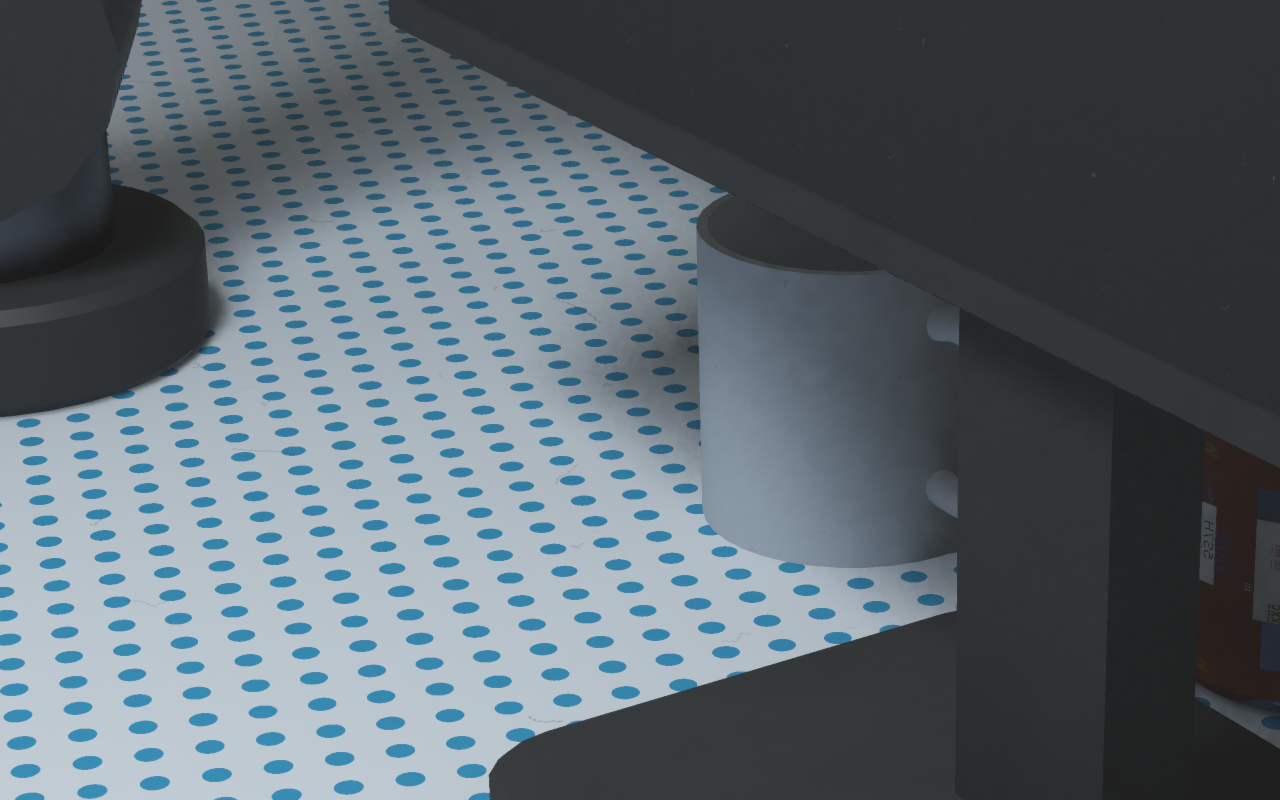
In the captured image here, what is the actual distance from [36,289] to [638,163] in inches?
11.31

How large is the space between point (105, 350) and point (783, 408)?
0.246m

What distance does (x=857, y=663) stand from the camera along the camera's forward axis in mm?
864

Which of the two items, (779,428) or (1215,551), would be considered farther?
(779,428)

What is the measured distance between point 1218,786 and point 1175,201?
19.2cm

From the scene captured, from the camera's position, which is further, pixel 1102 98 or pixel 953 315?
pixel 953 315

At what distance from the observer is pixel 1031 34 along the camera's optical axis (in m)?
0.692

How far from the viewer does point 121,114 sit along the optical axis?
134.9 centimetres

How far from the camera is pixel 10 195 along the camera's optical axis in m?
1.040

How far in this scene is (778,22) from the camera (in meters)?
0.775

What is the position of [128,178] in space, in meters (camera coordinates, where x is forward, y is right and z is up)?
(1.274, -0.191, 0.083)

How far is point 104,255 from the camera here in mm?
1091

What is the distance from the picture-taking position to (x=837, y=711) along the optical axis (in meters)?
0.840

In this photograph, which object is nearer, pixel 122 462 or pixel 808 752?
pixel 808 752

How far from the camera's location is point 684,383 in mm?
1070

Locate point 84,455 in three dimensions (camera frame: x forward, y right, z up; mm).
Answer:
(1029, -168, -17)

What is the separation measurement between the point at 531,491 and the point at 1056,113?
13.27 inches

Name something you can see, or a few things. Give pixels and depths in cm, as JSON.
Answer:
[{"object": "mug", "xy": [822, 398], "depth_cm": 92.3}]
